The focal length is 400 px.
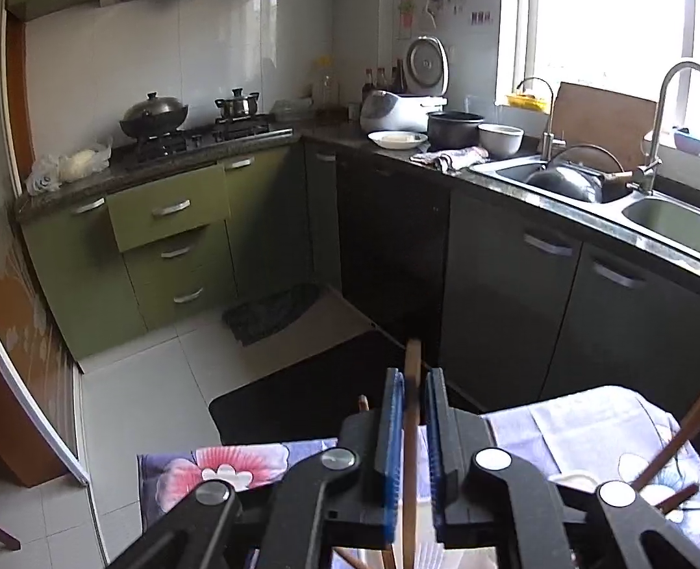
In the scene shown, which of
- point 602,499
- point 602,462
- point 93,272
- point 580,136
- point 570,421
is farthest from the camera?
point 93,272

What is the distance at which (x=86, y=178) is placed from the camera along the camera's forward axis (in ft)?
4.531

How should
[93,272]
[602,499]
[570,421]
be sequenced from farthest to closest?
[93,272] > [570,421] > [602,499]

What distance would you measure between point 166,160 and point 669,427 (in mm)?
1726

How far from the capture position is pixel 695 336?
0.555 meters

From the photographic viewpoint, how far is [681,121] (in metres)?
0.886

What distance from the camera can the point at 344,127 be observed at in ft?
5.708

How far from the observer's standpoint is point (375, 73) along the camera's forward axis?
1824 mm

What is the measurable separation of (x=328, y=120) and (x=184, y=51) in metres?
0.882

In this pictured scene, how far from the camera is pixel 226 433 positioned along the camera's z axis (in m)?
1.317

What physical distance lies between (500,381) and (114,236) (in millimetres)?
1517

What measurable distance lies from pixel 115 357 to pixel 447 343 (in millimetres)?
1493

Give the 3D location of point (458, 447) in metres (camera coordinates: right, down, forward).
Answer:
(0.024, 0.038, 0.085)

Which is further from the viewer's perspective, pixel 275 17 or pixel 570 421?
pixel 275 17

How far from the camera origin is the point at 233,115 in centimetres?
173.7

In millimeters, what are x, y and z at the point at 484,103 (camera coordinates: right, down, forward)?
(466, -656, 1275)

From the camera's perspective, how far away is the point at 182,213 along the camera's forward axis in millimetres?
1451

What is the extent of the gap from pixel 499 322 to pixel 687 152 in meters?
0.827

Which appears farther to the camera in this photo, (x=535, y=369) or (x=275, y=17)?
(x=275, y=17)

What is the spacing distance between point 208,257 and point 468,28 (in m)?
1.506

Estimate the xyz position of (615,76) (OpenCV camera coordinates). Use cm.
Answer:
(93.9, -77.6, 107.6)

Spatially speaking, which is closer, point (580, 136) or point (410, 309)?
point (580, 136)

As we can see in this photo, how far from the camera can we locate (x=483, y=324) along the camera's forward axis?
111.8cm
